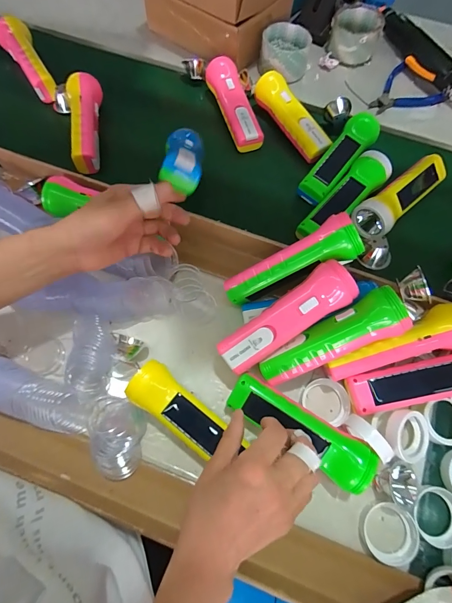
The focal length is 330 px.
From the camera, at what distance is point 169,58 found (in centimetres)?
59.6

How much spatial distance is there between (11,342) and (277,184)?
42.9cm

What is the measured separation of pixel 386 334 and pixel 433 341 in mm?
68

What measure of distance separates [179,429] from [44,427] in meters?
0.15

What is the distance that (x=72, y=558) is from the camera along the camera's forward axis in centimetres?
27.6

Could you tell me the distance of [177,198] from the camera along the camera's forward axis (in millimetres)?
379

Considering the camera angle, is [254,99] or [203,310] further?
[254,99]

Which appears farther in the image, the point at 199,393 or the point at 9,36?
the point at 9,36

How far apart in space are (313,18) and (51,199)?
60.8cm

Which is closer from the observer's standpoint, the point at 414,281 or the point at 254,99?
the point at 414,281

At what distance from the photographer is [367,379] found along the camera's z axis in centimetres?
35.8

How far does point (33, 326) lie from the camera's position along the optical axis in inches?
16.04

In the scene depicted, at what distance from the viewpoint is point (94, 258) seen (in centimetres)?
33.1

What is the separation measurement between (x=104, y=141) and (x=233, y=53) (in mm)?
270

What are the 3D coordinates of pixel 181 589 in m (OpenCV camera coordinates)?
(-0.031, 0.203, 0.230)

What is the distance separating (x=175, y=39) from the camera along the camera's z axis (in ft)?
2.02

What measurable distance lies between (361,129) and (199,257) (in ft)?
1.03

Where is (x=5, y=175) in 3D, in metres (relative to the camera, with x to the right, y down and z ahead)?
(-0.315, -0.179, 0.473)

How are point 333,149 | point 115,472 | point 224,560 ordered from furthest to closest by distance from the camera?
point 333,149 > point 115,472 > point 224,560

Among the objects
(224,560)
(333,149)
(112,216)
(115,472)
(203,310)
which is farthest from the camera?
(333,149)

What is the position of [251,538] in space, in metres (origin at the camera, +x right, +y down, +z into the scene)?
(0.019, 0.180, 0.249)

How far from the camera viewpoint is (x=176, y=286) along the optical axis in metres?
0.43

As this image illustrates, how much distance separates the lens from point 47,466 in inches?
13.72
